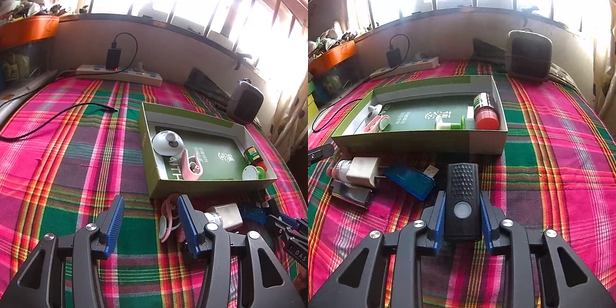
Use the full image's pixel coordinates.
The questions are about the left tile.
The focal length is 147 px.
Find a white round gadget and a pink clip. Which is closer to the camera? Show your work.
White round gadget: pixel (168, 143), depth ≈ 19.2 cm
Pink clip: pixel (166, 220), depth ≈ 12.7 cm
Comparison: 12.7 < 19.2
Answer: pink clip
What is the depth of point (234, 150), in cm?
26.7
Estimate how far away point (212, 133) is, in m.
0.28
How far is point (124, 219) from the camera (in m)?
0.13
